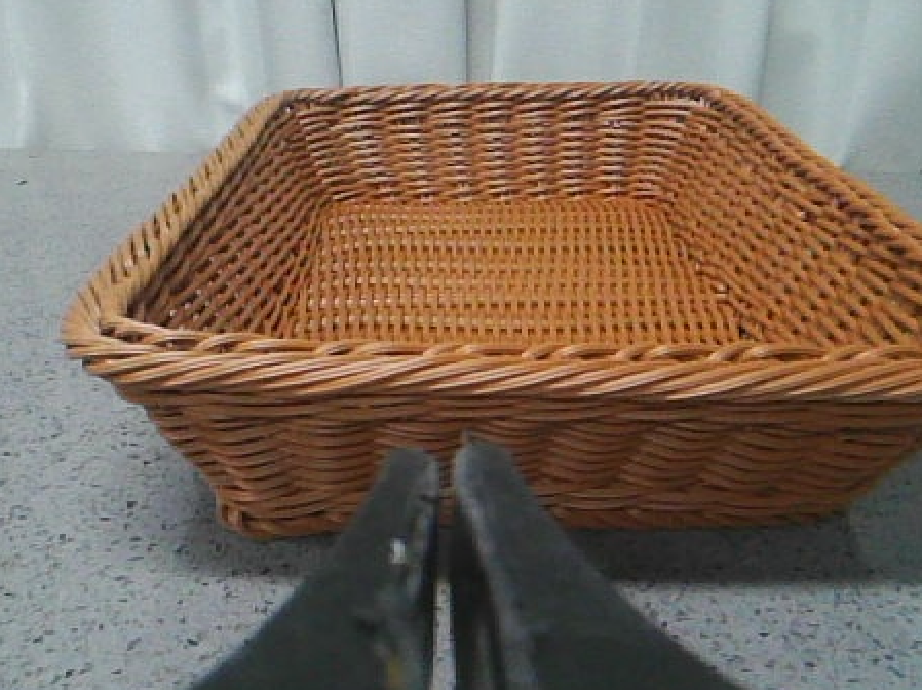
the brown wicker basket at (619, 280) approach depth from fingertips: 29.6 cm
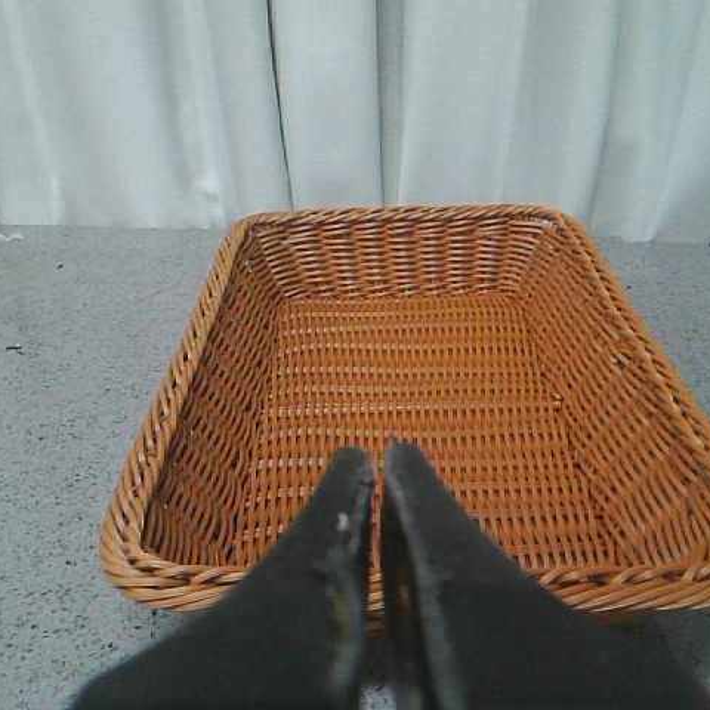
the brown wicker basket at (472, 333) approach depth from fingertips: 35.1 cm
